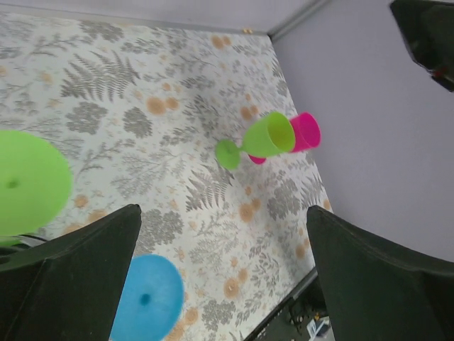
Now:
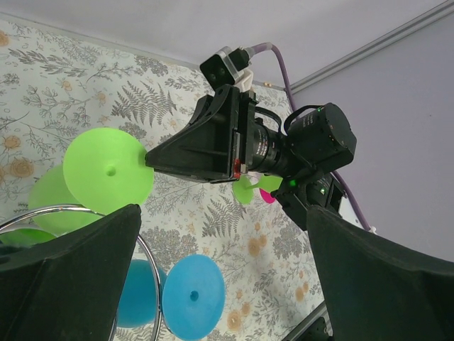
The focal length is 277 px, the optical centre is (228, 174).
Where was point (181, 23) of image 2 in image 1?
out of view
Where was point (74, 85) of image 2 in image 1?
[10, 69]
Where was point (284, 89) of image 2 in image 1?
[267, 33]
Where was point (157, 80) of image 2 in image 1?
[112, 47]
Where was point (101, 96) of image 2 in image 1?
[45, 77]
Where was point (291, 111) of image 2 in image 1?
[277, 59]
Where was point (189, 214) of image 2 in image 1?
[169, 190]
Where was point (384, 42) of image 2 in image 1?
out of view
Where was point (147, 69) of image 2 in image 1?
[96, 35]
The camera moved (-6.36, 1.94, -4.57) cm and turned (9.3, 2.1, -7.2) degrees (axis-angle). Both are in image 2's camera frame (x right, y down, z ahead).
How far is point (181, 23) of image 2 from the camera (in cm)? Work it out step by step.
Match in image 1: out of view, so can't triangulate
Estimated depth ≈ 55.3 cm
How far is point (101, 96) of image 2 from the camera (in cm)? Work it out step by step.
Match in image 1: (45, 77)
Lens distortion: small
With the camera's turn undone = (45, 77) rotated by (-9.3, -2.1, 7.2) degrees = (50, 102)
Disparity in x = 50 - 101 = -51 px
Pixels from centre = 50 - 228 = -178 px
Depth = (focal length × move right - pixels from centre × move ahead) / disparity = (277 × (-6.36) - (-178) × (-4.57)) / (-51) = (-1761.72 - 813.46) / (-51) = -2575.18 / (-51) = 50.5 cm
